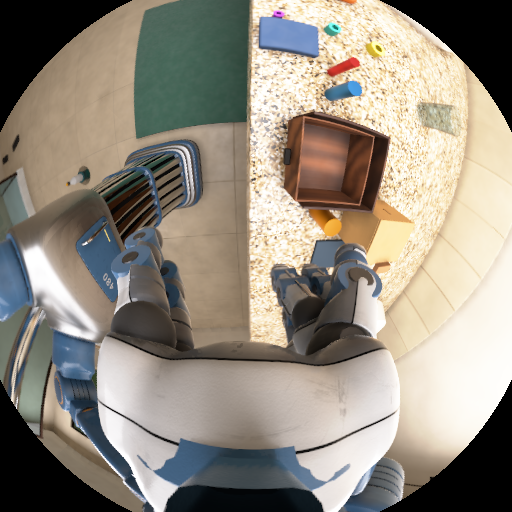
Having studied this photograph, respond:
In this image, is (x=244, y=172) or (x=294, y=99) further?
(x=244, y=172)

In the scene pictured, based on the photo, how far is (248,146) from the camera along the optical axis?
0.270 m

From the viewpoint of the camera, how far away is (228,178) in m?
1.125

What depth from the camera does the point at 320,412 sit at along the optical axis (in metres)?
0.021

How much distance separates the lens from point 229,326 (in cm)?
241.1

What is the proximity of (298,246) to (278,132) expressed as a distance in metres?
0.251

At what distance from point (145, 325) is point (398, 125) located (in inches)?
19.59

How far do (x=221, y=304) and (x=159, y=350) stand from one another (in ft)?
6.927

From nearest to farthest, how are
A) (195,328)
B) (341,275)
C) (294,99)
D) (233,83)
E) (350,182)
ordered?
(341,275), (294,99), (350,182), (233,83), (195,328)

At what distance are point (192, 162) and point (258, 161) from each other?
81.9 centimetres

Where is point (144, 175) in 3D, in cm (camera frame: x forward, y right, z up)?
(55.8, -46.8, 33.8)

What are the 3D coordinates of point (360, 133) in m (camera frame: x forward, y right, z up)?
(0.178, 0.158, 0.185)

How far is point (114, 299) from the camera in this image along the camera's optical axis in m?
0.317

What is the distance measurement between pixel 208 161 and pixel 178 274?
1163 mm

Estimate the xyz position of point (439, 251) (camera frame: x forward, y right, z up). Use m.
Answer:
(0.429, 0.786, 0.019)

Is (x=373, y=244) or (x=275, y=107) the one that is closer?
(x=275, y=107)

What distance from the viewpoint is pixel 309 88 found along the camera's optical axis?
0.588ft

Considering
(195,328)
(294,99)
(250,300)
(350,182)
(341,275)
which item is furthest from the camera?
(195,328)

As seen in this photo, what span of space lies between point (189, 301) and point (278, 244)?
1873 millimetres

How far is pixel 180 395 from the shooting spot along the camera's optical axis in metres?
0.023

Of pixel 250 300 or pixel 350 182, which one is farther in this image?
pixel 250 300

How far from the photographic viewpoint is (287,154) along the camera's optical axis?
0.708 ft

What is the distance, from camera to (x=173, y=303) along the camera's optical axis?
0.275 feet
